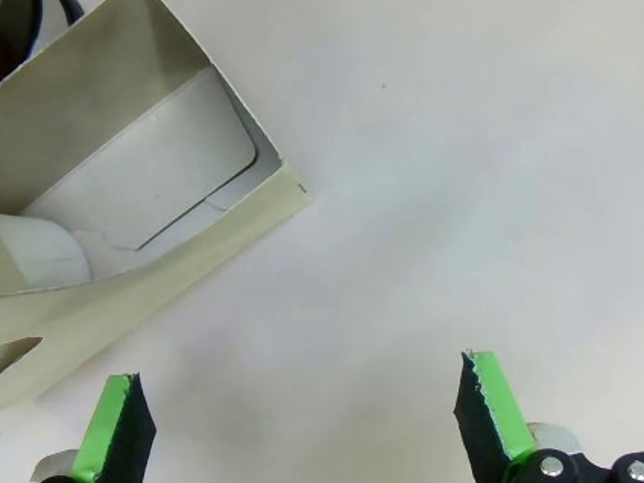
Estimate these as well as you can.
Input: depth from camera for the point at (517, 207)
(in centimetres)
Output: Roughly 23.8 centimetres.
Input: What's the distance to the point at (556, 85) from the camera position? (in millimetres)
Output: Roughly 240 millimetres.
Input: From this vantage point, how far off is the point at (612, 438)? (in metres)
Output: Roughly 0.226 metres.
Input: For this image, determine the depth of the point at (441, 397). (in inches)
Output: Roughly 9.3 inches.
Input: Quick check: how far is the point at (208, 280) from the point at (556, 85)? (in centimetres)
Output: Roughly 18.8 centimetres.
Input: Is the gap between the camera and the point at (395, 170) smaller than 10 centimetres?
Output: No.
